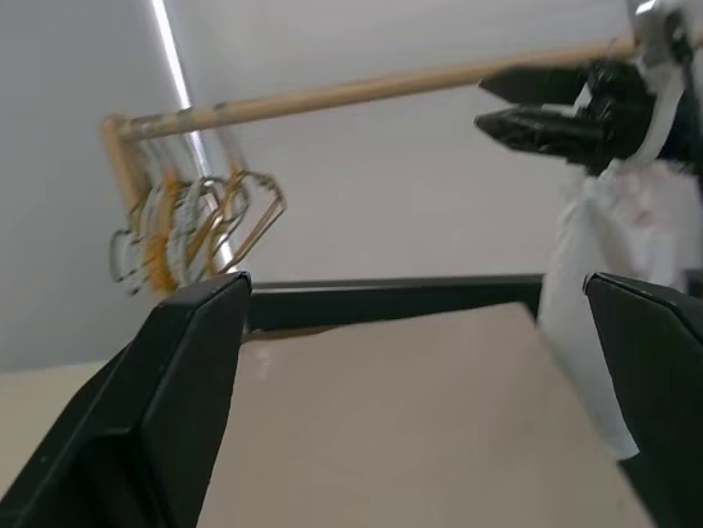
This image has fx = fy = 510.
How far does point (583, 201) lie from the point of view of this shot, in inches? 18 inches
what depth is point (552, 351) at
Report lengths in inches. 22 inches
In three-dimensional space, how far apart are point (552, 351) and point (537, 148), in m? 0.30 meters
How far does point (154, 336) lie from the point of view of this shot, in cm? 7 centimeters
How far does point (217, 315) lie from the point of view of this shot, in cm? 8 centimeters
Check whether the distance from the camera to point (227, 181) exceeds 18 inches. yes
